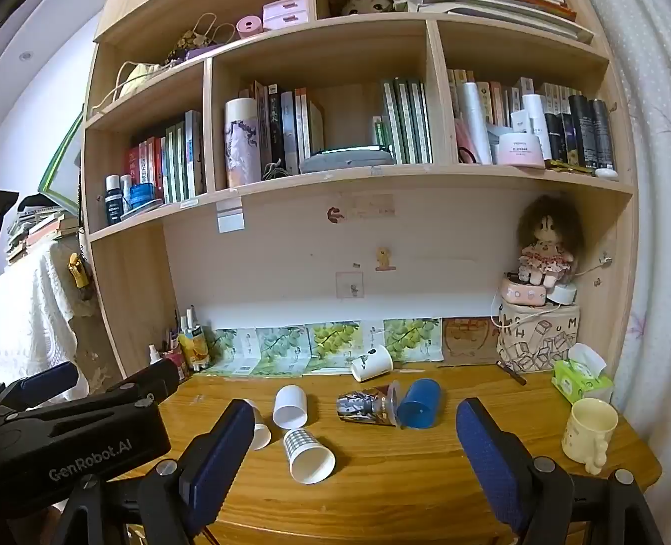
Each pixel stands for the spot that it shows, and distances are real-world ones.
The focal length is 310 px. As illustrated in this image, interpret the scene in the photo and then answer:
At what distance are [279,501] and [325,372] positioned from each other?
1.322 feet

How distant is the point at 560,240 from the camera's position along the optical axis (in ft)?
1.853

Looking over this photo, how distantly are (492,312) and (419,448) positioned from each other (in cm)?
44.6

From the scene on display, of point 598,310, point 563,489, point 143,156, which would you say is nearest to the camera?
point 563,489

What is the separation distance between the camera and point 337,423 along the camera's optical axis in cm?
53.8

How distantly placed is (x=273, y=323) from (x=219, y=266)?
22.6 centimetres

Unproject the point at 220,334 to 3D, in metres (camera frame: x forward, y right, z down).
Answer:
(0.876, -0.352, 0.179)

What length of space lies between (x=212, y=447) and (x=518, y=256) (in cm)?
80.3

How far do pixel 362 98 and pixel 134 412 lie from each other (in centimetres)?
77.3

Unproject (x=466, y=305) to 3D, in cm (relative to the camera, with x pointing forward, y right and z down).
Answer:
(74.1, 33.8, 8.0)

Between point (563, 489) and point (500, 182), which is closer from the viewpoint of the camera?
point (563, 489)

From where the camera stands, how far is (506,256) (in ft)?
2.293

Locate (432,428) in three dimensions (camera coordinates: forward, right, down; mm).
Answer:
(485, 175, 278)

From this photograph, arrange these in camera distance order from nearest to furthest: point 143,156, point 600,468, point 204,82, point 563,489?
point 563,489 → point 600,468 → point 204,82 → point 143,156

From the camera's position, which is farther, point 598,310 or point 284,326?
point 284,326

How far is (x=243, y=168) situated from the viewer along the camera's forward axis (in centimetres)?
49.4

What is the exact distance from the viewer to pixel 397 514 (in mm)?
314

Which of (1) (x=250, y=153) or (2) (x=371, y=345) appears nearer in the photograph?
(1) (x=250, y=153)

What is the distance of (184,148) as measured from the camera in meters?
0.606

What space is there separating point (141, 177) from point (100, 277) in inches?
10.46

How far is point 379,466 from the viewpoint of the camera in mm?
413

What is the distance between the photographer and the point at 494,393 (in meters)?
0.554

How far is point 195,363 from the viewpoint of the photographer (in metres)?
0.806
